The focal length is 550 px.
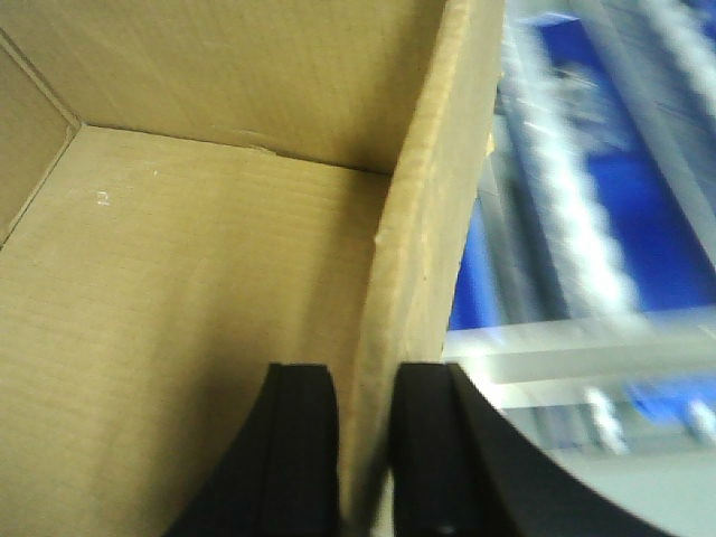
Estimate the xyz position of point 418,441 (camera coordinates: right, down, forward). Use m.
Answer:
(0.010, 0.030, 0.088)

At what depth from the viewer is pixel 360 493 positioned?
95mm

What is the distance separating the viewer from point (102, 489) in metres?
0.271

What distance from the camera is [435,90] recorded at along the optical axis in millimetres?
123

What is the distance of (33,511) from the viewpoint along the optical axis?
269 millimetres

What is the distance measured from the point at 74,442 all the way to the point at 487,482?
27.2cm

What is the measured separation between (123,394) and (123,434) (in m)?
0.021

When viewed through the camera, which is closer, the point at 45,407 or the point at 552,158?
the point at 45,407

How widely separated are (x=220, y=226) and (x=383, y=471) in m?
0.254

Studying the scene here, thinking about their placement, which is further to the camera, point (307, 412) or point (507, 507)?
point (307, 412)

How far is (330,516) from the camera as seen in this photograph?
74mm

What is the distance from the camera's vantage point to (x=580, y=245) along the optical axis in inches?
15.20

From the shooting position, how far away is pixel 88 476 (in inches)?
10.82

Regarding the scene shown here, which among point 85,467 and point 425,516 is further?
point 85,467

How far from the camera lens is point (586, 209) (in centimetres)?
40.3

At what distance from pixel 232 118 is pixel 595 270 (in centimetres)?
25.5

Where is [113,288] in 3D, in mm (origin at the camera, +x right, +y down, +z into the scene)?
(-142, 22, 325)

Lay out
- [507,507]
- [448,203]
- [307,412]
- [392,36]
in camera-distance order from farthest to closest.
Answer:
[392,36]
[448,203]
[307,412]
[507,507]

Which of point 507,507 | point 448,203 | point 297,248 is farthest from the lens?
point 297,248

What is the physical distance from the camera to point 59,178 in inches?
14.60

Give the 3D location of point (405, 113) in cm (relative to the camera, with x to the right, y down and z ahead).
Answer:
(2.4, -6.9, 27.9)

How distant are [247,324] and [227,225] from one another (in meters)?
0.067

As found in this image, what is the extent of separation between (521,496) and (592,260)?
1.116 feet
